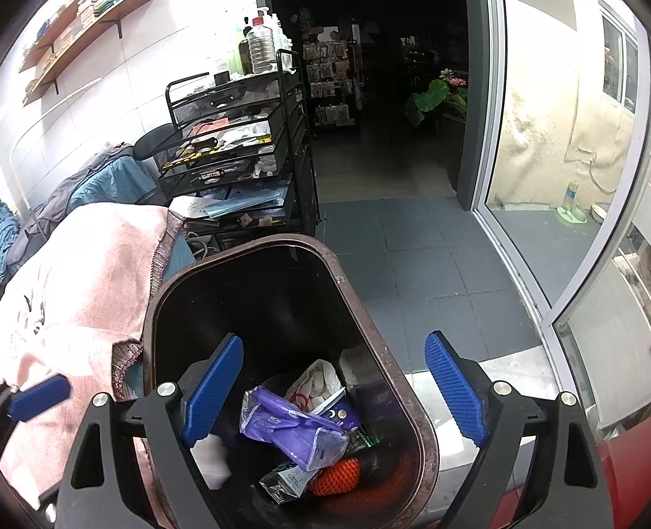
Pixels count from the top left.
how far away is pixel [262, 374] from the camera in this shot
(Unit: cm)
44.9 cm
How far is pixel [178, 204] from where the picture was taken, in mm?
663 mm
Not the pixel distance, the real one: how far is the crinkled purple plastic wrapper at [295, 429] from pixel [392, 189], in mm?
1584 mm
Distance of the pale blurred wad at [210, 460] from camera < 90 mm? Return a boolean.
false
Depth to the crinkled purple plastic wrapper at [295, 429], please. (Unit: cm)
31.3 cm
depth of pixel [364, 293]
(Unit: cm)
103.7 cm
